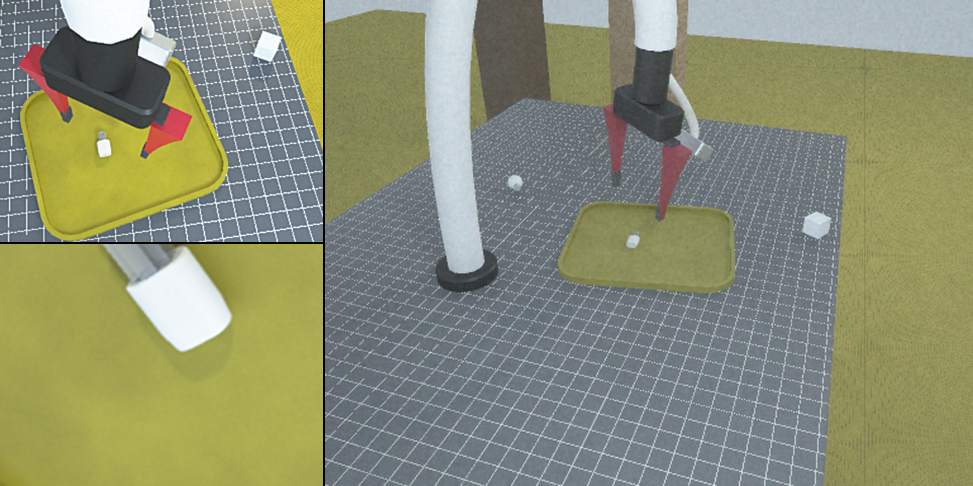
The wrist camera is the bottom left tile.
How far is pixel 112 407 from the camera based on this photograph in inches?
7.91

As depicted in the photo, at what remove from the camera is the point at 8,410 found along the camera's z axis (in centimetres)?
21.0

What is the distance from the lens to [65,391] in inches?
7.92

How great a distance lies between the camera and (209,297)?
16.2cm

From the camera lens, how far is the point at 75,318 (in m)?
0.186

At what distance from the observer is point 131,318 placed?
0.596 feet
